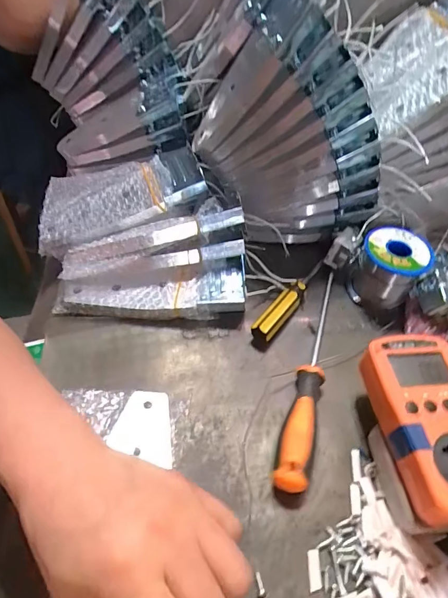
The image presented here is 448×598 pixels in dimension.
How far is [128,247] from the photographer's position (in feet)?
1.235

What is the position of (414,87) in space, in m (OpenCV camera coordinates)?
(0.191, -0.213, 0.402)

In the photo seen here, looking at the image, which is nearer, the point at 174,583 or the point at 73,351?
the point at 174,583

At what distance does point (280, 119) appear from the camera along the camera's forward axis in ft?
1.161

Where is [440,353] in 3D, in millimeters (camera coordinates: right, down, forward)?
(167, 42, 310)

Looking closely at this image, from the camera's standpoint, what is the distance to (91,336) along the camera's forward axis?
1.237 ft

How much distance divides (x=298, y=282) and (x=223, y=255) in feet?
0.268

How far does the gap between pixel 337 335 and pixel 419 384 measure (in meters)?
0.107

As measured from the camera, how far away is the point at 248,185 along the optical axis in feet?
1.362

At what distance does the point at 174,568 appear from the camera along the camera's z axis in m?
0.170

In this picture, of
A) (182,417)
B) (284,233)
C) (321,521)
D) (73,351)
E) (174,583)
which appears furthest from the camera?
(284,233)

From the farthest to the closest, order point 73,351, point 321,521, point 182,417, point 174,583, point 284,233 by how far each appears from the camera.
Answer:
point 284,233 → point 73,351 → point 182,417 → point 321,521 → point 174,583

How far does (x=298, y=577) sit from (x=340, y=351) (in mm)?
186

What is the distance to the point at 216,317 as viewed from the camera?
1.266 feet

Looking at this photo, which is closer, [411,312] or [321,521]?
[321,521]

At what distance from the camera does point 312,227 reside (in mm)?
459

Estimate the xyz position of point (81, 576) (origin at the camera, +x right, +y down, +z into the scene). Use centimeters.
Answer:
(-5.9, 11.3, 16.5)

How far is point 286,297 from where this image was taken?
1.312 feet

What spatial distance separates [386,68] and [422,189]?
14.2cm

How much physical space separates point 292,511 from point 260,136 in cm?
31.6

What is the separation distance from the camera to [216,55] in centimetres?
42.8

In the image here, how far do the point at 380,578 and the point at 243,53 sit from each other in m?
0.443

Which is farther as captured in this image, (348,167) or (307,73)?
(348,167)
